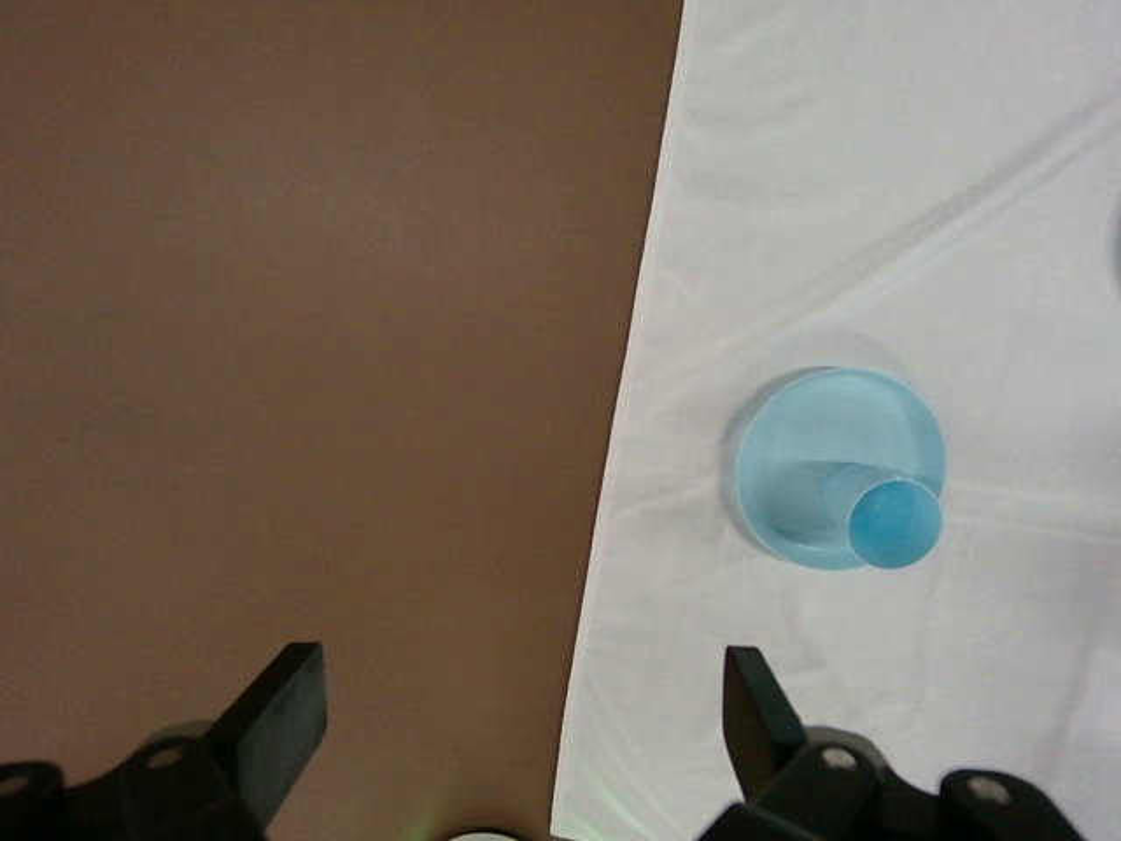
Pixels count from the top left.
1. The blue cup never gets reached by a sideways scan starting at the image centre if the scan goes which way, left or right?
[A] left
[B] right
[A] left
2. Suppose the picture is rotated 270 degrees clockwise. Is the blue plate at (x=806, y=454) then in the top or bottom half?
[A] bottom
[B] top
[B] top
3. If someone blew on the blue plate at (x=806, y=454) from the side facing away from the middle of the photo, which way would it drift in the image, right or left?
[A] left
[B] right
[A] left
